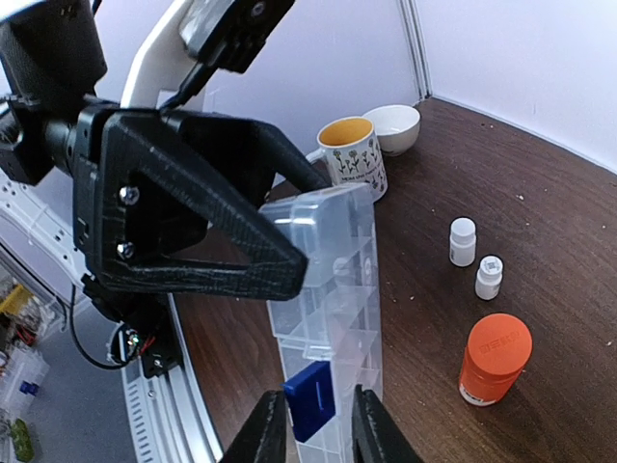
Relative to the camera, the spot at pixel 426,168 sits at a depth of 54 centimetres.
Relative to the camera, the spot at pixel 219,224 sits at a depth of 10 centimetres.
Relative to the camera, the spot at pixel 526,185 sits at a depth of 44 centimetres.
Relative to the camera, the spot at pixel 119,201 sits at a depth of 10 centimetres.
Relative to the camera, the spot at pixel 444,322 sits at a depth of 34 centimetres.
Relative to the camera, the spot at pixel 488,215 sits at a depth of 42 centimetres.
